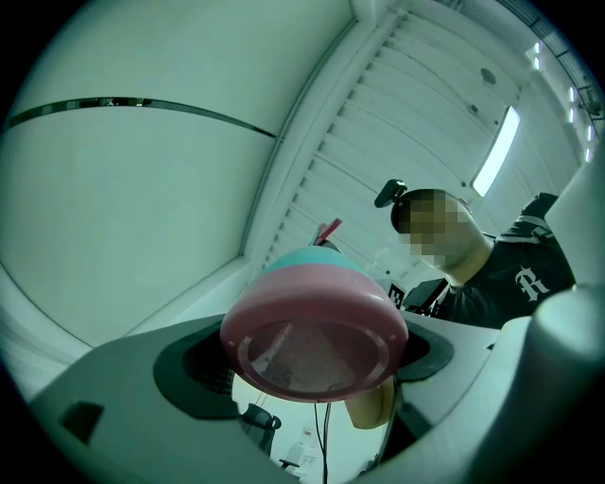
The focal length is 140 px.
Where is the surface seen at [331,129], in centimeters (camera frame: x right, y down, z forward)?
(26.9, -133.8, 142.5)

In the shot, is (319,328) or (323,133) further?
(323,133)

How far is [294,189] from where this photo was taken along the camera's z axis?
182.9 centimetres

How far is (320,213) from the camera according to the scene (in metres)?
1.866

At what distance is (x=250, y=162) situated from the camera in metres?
1.218

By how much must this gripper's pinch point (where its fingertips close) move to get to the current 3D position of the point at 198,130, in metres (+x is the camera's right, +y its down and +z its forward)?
(-0.688, -0.752, 0.514)

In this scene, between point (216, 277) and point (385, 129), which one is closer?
point (385, 129)

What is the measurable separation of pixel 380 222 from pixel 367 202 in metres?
0.290

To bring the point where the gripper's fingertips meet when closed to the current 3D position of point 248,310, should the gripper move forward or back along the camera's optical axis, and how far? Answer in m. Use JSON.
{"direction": "back", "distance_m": 0.050}

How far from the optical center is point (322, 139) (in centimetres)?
150.2

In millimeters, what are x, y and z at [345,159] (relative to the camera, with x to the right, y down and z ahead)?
(431, -979, 1506)

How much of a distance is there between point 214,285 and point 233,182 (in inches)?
52.04

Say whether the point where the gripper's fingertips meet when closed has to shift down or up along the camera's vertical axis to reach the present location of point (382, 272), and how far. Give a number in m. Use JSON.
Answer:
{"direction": "down", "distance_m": 0.356}

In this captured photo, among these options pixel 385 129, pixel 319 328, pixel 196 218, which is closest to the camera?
pixel 319 328

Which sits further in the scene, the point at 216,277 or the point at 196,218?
the point at 216,277

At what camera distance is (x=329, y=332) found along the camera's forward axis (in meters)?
0.062

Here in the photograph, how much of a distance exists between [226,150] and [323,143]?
113.1cm

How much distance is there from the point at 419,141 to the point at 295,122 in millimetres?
1350

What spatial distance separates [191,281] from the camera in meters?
1.388

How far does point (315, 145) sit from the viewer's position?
4.924 feet

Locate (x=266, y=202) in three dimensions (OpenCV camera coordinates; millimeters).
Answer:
(-523, -500, 1698)

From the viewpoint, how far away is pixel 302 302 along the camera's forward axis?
2.30 inches

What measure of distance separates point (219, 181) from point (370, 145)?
1.578 metres

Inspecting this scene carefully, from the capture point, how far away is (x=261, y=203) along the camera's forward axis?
5.657ft

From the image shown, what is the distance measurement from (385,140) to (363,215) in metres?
0.902

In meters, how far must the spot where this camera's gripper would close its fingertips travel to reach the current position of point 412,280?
2.149

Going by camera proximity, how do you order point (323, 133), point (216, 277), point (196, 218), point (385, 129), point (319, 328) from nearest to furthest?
1. point (319, 328)
2. point (196, 218)
3. point (385, 129)
4. point (323, 133)
5. point (216, 277)
